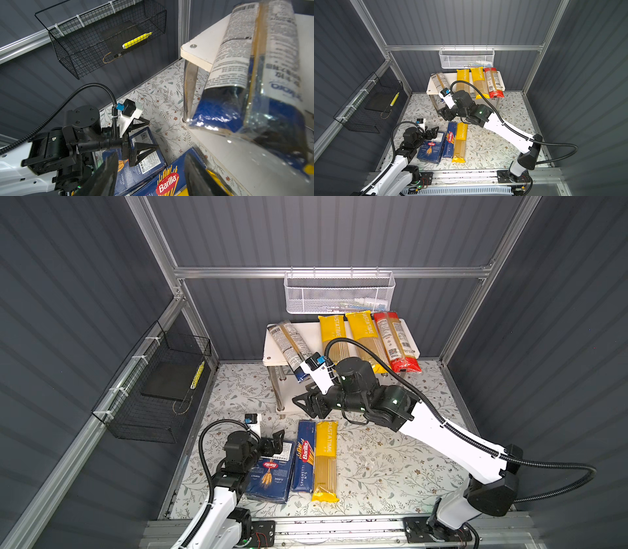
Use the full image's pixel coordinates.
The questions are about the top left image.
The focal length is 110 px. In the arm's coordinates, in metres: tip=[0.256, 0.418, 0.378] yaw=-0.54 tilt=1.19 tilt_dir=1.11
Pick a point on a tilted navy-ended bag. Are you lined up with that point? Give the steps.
Tilted navy-ended bag: at (246, 68)
Going straight down, the gripper lands at: (170, 186)
Offset right in the picture ≈ 0.108 m
Offset up in the picture ≈ 0.073 m
Picture right, in the arm's axes = (cos(yaw), sin(yaw)) = (cos(-0.54), sin(-0.54)) = (0.858, -0.514)
Picture up, in the arm's axes = (-sin(yaw), cos(yaw)) = (0.514, 0.858)
Move = offset right × picture right + offset up × picture up = 0.108 × (0.858, -0.514) + 0.073 × (0.514, 0.858) = (0.130, 0.007) m
New position = tip + move = (0.256, 0.418) + (0.130, 0.007) = (0.386, 0.425) m
Length of the move = √(0.130² + 0.007²) = 0.130 m
Lined up (within 0.02 m)? 0.130 ≥ 0.02, so no
